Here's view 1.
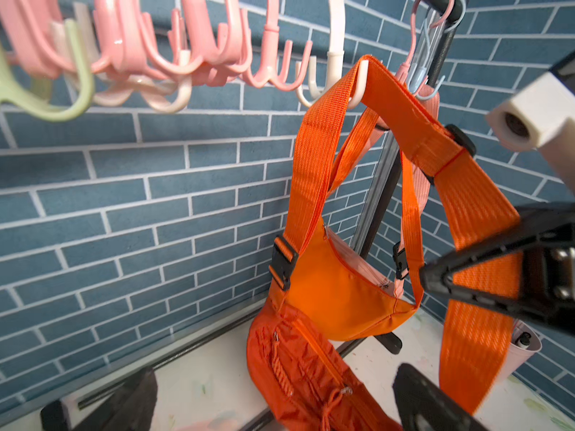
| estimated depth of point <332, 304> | 0.499 m |
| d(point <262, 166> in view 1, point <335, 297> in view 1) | 0.292 m |
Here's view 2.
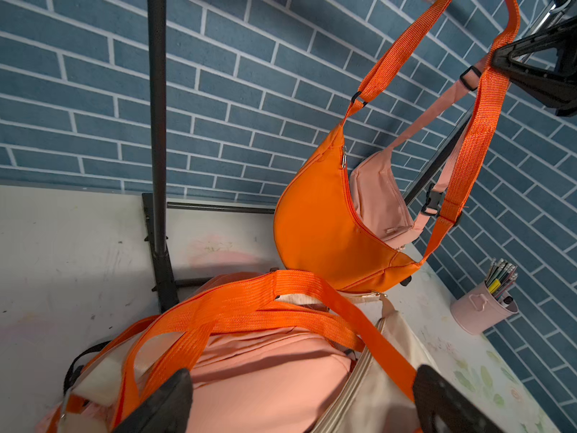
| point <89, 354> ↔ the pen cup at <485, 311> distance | 0.802 m |
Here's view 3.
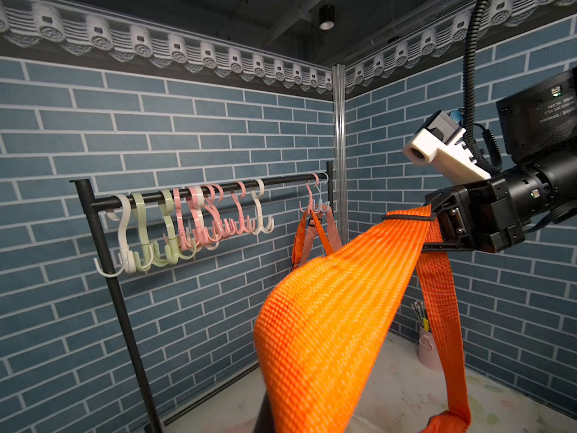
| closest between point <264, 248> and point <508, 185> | point <508, 185> |
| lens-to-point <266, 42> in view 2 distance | 0.440 m |
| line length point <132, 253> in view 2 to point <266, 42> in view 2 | 0.407 m |
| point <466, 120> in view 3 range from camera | 0.257 m |
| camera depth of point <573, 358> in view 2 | 0.525 m |
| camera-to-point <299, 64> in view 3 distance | 0.876 m |
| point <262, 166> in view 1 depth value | 0.472 m |
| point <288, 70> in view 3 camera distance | 0.846 m |
